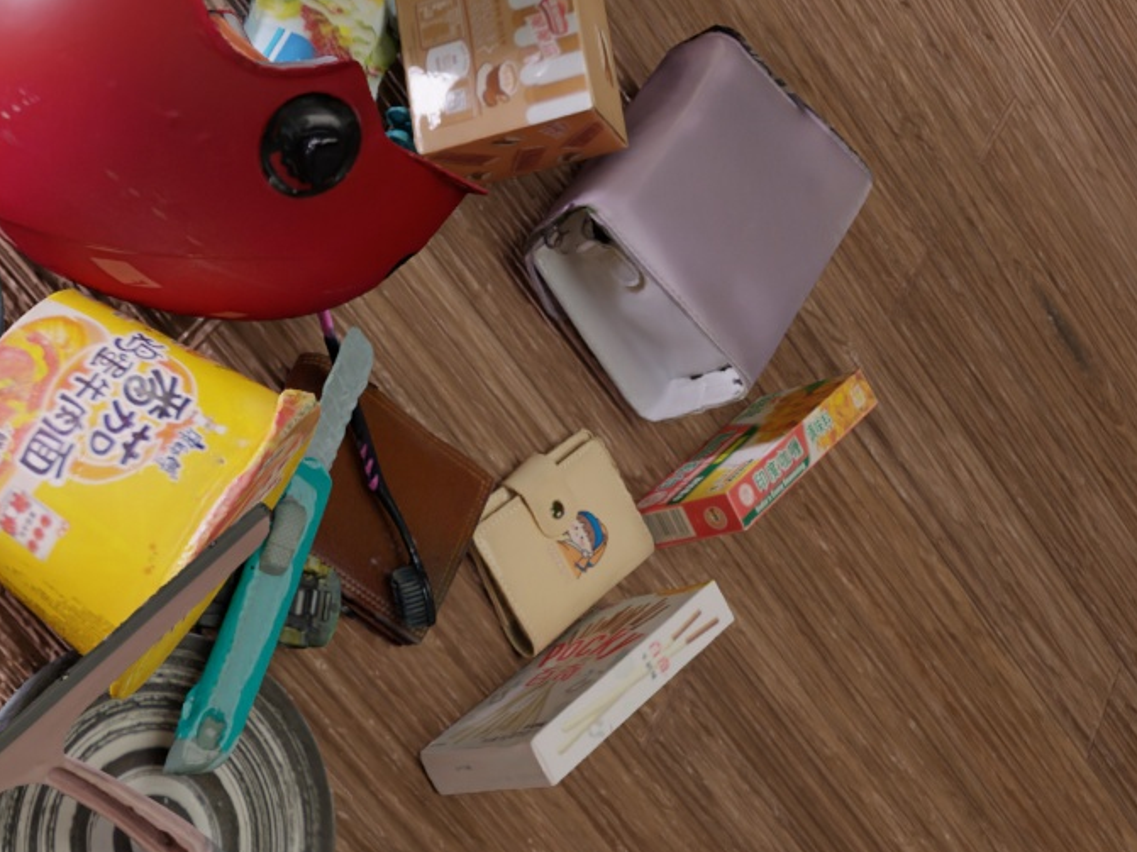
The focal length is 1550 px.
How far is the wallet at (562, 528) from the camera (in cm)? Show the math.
Edge pixels: (519, 465), (594, 606)
Physical span ≈ 8.5 cm
Apparent span = √((594 - 519)² + (606 - 465)²) = 160 px
Distance from the camera = focal length · physical span / apparent span = 1550 · 8.5 / 160 = 82.3 cm
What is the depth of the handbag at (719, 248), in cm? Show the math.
Edge pixels: (799, 98), (596, 366)
Physical span ≈ 19.2 cm
Apparent span = √((799 - 596)² + (366 - 98)²) = 336 px
Distance from the camera = focal length · physical span / apparent span = 1550 · 19.2 / 336 = 88.6 cm
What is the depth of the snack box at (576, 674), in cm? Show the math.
Edge pixels: (453, 795), (715, 583)
Physical span ≈ 16.7 cm
Apparent span = √((715 - 453)² + (795 - 583)²) = 337 px
Distance from the camera = focal length · physical span / apparent span = 1550 · 16.7 / 337 = 76.8 cm
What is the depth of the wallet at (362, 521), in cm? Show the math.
Edge pixels: (282, 383), (482, 510)
Physical span ≈ 11.4 cm
Apparent span = √((482 - 282)² + (510 - 383)²) = 237 px
Distance from the camera = focal length · physical span / apparent span = 1550 · 11.4 / 237 = 74.6 cm
